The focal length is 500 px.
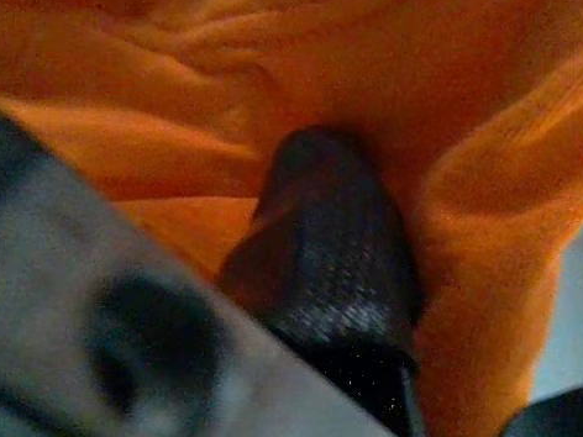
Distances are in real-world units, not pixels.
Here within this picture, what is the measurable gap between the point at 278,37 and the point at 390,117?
0.087 ft

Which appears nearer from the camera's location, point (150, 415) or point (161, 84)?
point (150, 415)

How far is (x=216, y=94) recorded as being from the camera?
3.81 inches

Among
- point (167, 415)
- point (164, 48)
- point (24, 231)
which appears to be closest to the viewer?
point (24, 231)

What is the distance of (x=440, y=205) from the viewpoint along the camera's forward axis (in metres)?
0.066

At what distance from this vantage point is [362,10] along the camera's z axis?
0.073 meters

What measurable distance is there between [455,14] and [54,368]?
2.61 inches

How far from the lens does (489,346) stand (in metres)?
0.066

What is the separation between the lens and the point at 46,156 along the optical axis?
46 mm

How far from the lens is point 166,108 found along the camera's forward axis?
0.318ft

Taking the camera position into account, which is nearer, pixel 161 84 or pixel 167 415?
pixel 167 415

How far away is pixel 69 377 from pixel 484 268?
2.00 inches

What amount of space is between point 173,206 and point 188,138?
0.014 m

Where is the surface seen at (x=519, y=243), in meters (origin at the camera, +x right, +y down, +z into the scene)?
(0.029, 0.003, 0.063)

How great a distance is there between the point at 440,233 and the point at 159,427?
46 millimetres

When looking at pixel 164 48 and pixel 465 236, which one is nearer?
pixel 465 236

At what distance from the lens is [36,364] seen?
0.056 m

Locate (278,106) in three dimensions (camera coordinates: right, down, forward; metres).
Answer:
(-0.002, -0.020, 0.088)

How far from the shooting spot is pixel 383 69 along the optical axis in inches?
2.94

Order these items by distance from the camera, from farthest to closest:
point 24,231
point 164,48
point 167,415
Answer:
point 164,48
point 167,415
point 24,231

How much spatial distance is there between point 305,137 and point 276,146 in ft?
0.046

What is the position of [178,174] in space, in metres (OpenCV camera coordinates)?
(-0.020, -0.008, 0.090)

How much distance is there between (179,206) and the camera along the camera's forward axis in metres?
0.089
